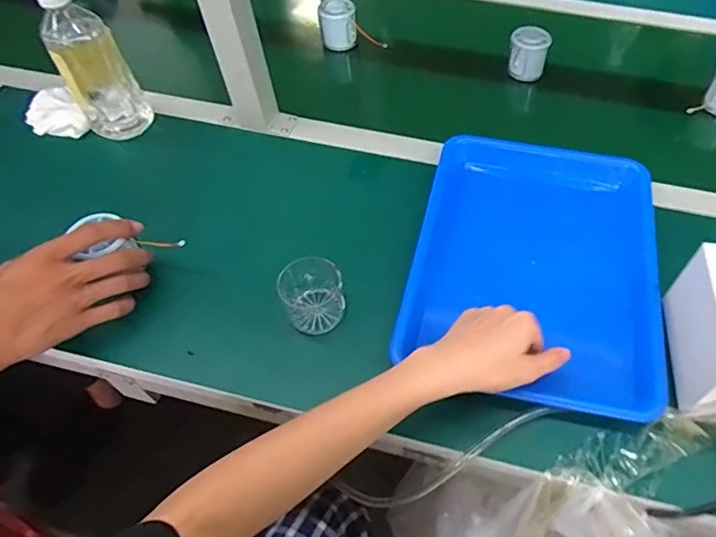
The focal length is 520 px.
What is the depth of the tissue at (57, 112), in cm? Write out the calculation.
Edge pixels: (24, 121), (88, 121)
Physical size ~ 8.4 cm
Size in pixels = 88 - 24 = 64 px
Distance from the camera = focal length * physical size / size in pixels = 520 * 8.4 / 64 = 68.2 cm
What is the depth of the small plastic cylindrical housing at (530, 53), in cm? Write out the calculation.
Edge pixels: (530, 25), (530, 82)
Physical size ~ 8.5 cm
Size in pixels = 82 - 25 = 57 px
Distance from the camera = focal length * physical size / size in pixels = 520 * 8.5 / 57 = 77.5 cm
